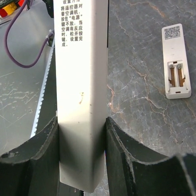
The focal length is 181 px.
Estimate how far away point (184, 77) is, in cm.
28.4
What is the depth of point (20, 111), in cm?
43.5
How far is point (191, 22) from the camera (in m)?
0.345
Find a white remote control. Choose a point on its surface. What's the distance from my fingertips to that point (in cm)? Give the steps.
Where the fingertips would meet: pixel (83, 120), depth: about 15.0 cm
White remote control: pixel (82, 74), depth: about 11.0 cm
Ahead = object depth - fingertip depth = 11.0 - 15.0 = -4.0 cm
Right of the fingertips: about 0.0 cm
Down from the fingertips: about -3.2 cm
Distance = sqrt(ahead^2 + right^2 + down^2) = sqrt((-4.0)^2 + 0.0^2 + (-3.2)^2) = 5.1 cm
